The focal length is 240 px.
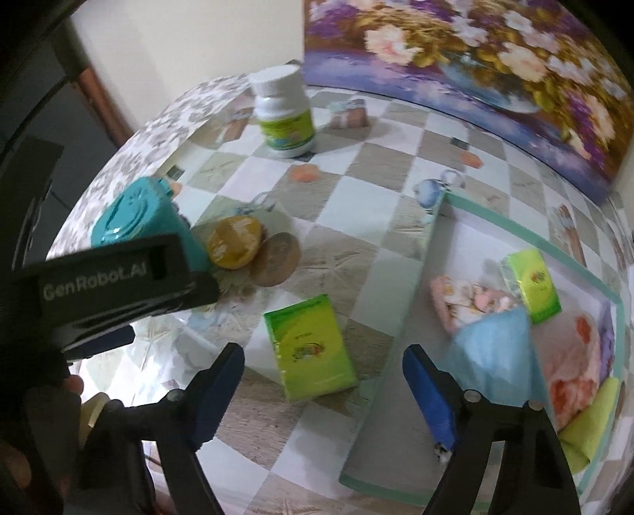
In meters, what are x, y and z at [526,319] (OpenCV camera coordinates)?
(0.119, 0.024, 0.102)

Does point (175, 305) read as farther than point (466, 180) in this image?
No

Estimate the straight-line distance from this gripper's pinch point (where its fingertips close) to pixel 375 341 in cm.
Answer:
5.7

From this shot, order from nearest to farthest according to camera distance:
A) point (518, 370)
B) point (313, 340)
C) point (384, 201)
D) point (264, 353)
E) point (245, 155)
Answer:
point (518, 370) < point (313, 340) < point (264, 353) < point (384, 201) < point (245, 155)

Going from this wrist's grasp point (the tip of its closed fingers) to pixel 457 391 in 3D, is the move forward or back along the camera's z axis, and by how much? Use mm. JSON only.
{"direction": "back", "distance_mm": 57}

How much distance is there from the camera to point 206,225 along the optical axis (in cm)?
22.9

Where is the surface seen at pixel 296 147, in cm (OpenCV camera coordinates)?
(-2.6, -14.3, 23.7)

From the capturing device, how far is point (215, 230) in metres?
0.202

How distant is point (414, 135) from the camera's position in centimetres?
25.4

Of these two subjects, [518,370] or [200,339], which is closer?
[518,370]

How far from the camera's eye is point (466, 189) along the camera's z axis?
8.45 inches

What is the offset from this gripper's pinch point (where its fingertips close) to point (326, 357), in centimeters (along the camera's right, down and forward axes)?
(0.2, 1.3, 1.8)

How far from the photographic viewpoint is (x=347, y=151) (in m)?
0.250

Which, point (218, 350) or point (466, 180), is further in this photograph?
point (466, 180)

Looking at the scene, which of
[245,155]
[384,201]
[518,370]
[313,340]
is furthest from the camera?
[245,155]

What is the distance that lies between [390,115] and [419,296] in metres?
0.264

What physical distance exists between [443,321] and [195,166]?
1.089 ft

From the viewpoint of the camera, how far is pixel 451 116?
273 millimetres

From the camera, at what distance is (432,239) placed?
0.193 metres

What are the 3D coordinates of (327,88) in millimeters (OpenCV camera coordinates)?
(10, -329, 327)

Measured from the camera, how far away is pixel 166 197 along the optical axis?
138 mm

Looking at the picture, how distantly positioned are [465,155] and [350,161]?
149 millimetres

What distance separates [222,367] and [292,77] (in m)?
0.235

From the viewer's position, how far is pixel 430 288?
0.177 m

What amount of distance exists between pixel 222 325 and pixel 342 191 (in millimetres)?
165

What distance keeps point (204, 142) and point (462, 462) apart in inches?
15.79

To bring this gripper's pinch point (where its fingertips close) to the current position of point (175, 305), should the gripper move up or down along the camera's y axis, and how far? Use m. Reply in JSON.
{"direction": "up", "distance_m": 0.025}
